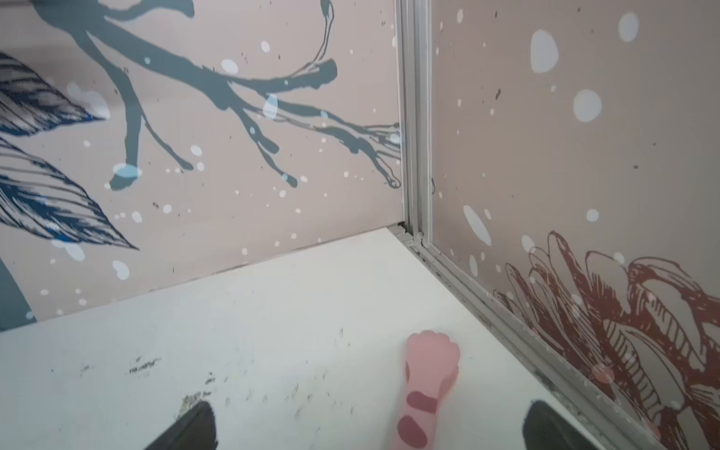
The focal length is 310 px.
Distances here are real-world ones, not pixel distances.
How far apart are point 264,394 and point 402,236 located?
0.329 metres

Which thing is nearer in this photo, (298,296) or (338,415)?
(338,415)

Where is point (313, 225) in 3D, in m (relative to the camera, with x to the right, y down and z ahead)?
(-0.076, 0.002, 0.528)

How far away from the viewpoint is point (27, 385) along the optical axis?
1.034 feet

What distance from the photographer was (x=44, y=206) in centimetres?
40.9

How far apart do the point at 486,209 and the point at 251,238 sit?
13.85 inches

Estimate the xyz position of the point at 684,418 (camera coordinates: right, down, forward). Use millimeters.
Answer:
(247, 138, 222)

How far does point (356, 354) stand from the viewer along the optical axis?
30.1cm

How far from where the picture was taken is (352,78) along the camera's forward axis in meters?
0.466

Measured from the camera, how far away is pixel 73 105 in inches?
15.22

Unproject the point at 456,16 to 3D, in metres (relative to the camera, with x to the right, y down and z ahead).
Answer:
(0.114, -0.227, 0.371)

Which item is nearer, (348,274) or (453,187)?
(348,274)

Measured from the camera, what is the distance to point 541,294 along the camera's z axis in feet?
1.098

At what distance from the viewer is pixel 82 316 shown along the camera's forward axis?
405mm

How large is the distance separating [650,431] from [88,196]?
651 millimetres

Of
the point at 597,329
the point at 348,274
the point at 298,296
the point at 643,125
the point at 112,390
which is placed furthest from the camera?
the point at 348,274

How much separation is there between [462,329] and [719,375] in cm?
18.0

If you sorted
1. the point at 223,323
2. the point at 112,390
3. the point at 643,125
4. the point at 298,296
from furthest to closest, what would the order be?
the point at 298,296
the point at 223,323
the point at 112,390
the point at 643,125

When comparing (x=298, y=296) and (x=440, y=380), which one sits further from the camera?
(x=298, y=296)

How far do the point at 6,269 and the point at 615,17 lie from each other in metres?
0.684

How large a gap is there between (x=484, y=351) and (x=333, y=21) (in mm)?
424

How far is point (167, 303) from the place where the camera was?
408mm

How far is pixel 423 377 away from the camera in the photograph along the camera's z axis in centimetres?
23.6
